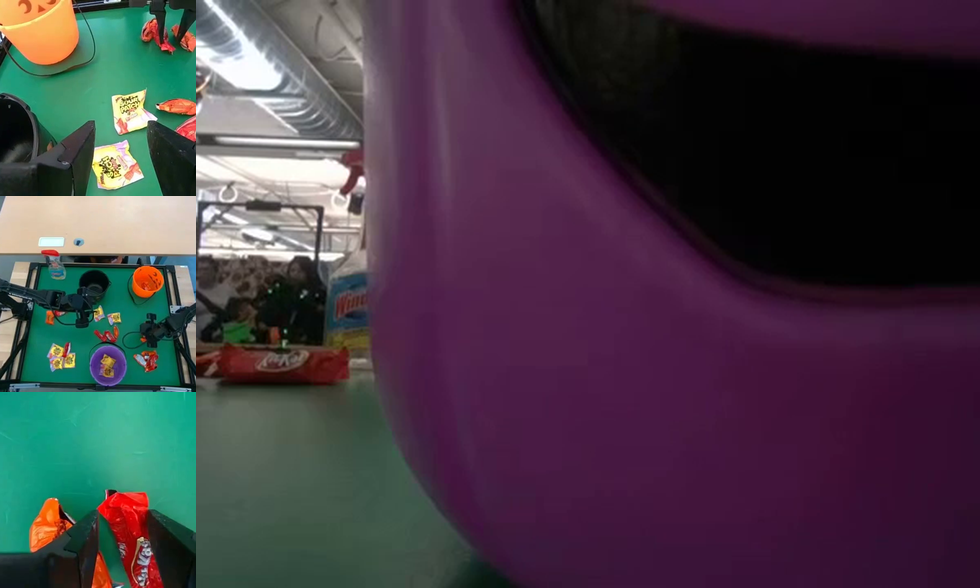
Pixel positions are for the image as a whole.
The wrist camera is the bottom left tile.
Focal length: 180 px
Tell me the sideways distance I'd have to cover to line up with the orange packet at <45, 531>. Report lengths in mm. Maybe 47 millimetres to the left.
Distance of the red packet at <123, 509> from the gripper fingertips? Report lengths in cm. Approximately 0.7 centimetres.
